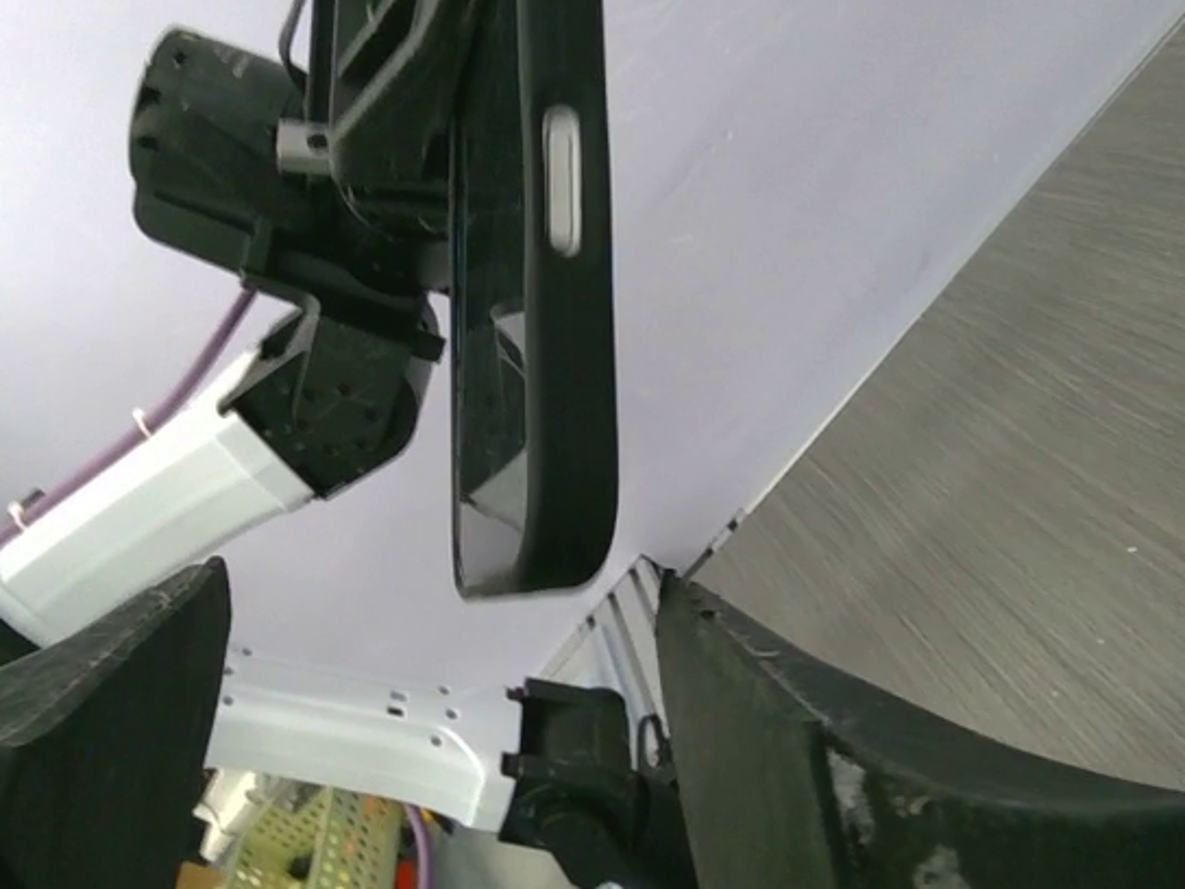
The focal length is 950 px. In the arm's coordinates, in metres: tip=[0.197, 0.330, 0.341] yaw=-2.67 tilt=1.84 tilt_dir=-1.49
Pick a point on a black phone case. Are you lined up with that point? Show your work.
Black phone case: pixel (552, 286)
Spot straight below the gripper: right of the image
Gap right in the image ≈ 0.050 m, ignoring height (the point only appears left of the landing spot because of the viewpoint)
Gap up in the image ≈ -0.008 m
Image right, in the arm's axes = (cos(yaw), sin(yaw)) = (cos(-2.67), sin(-2.67)) = (-0.891, -0.454)
Image up, in the arm's axes = (-sin(yaw), cos(yaw)) = (0.454, -0.891)
Move = gap right · image right + gap up · image up = 0.050 · (-0.891, -0.454) + (-0.008) · (0.454, -0.891) = (-0.048, -0.016) m
Goal = tip + move = (0.197, 0.330) + (-0.048, -0.016) = (0.149, 0.314) m
Length of the move = √((-0.048)² + (-0.016)²) = 0.051 m
Lined up (within 0.02 m)? 0.051 ≥ 0.02, so no
